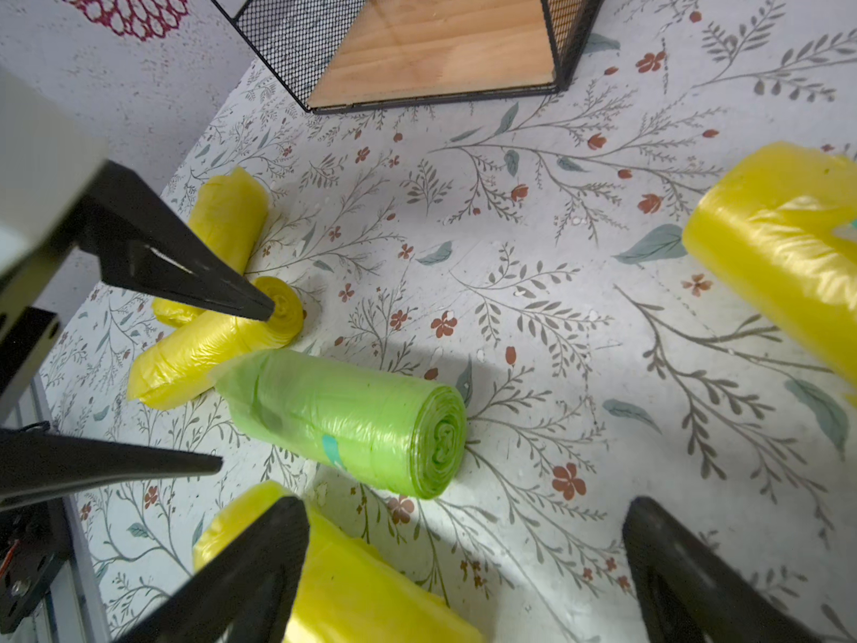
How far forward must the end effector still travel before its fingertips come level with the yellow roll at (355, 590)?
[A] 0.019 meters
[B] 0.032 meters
A
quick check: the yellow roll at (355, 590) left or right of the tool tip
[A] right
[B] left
B
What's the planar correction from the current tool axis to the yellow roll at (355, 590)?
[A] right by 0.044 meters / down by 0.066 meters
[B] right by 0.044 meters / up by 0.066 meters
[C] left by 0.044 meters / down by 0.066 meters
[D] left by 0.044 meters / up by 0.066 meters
C
